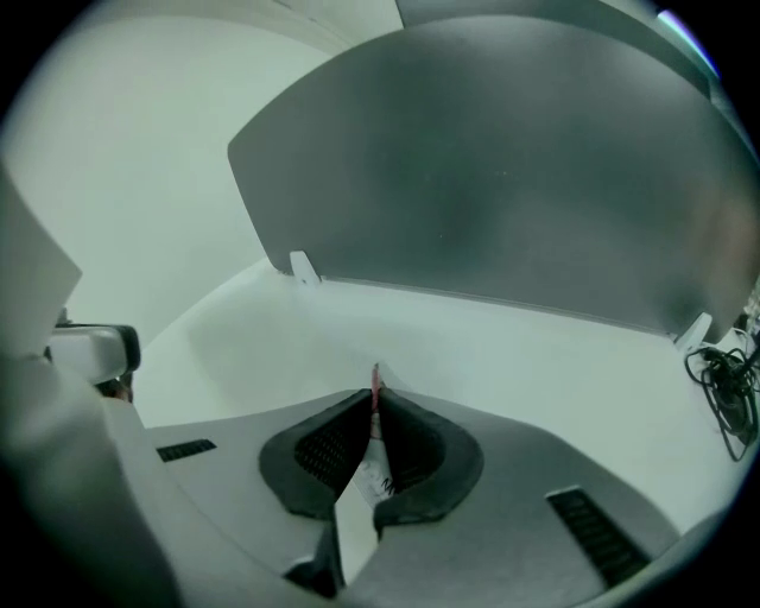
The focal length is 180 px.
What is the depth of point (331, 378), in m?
0.144
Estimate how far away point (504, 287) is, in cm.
15.5
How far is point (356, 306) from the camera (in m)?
0.216
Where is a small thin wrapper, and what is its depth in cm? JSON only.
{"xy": [375, 381], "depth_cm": 13.6}
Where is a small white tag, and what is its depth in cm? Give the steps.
Pixel: (305, 267)
Edges: (292, 252), (311, 285)
Span in the image = √((311 − 292)² + (285 − 252)²) = 38 px
Real span ≈ 5.9 cm
Distance from the camera = focal length × real span ÷ span in the image = 180 × 5.9 ÷ 38 = 27.9 cm
